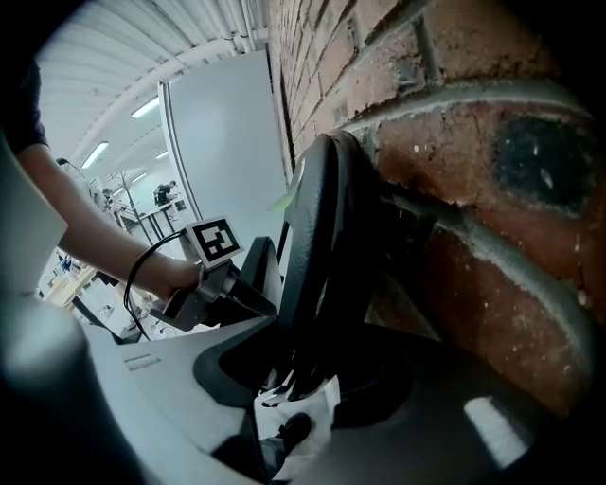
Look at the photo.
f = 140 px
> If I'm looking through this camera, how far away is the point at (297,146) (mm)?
About 481 mm.
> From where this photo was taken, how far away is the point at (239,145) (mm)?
Close to 533 mm.
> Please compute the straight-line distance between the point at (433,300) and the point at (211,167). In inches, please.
Around 32.1 in.
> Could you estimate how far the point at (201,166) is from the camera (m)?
Close to 0.543 m.
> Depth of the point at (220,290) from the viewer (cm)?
Roughly 16.4 cm.
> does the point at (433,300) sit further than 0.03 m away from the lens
yes
